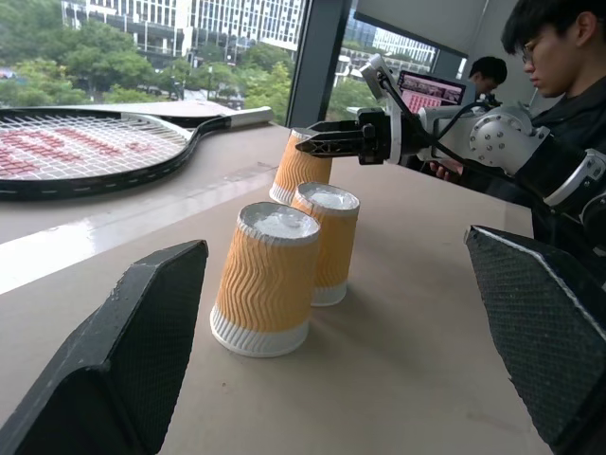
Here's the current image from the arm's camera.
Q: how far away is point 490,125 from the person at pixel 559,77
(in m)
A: 0.692 metres
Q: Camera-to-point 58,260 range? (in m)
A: 0.293 metres
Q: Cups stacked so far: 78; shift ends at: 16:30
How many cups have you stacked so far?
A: I have stacked 78 cups so far.
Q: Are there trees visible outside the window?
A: Yes, there are.
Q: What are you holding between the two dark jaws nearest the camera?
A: Nothing.
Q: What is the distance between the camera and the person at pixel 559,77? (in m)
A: 0.860 metres
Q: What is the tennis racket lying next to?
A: The window.
